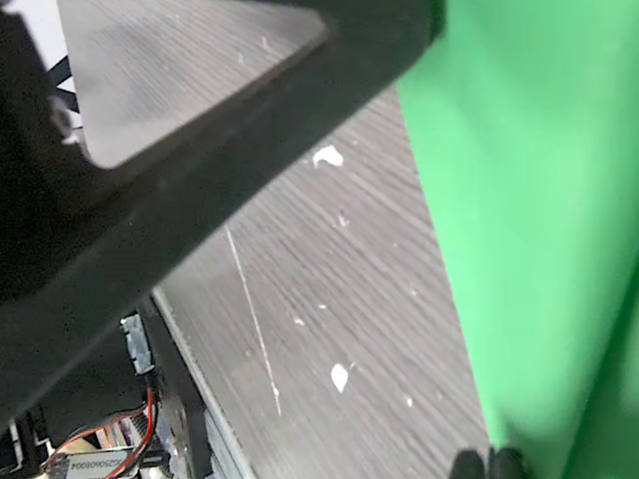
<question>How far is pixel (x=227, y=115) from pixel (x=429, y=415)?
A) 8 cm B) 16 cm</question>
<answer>A</answer>
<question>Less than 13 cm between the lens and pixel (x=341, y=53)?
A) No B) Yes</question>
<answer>B</answer>
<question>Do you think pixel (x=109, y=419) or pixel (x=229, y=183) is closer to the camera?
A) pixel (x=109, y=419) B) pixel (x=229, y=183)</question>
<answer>B</answer>
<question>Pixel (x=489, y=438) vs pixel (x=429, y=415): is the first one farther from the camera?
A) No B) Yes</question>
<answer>A</answer>
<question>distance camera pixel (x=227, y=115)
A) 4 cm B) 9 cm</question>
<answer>B</answer>
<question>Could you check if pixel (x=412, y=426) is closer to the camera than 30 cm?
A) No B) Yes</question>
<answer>B</answer>
